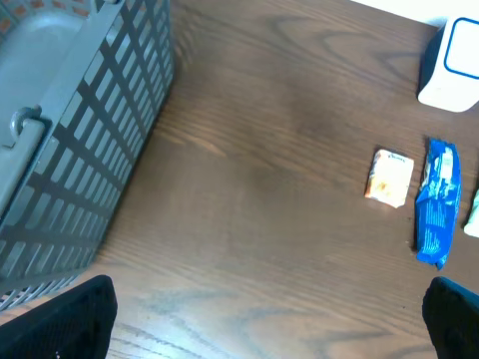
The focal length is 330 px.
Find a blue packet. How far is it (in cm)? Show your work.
Position in the image: (439, 195)
Opposite edges: (426, 261), (449, 143)
Size in the image = √((449 - 426)² + (261 - 143)²) = 120 px
True size ≈ 18.4 cm
Distance = focal length × true size / size in the image = 330 × 18.4 / 120 = 50.6 cm
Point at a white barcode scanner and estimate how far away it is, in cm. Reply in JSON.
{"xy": [459, 58], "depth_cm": 48.4}
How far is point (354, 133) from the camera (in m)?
0.51
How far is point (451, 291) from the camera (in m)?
0.08
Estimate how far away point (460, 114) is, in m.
0.55
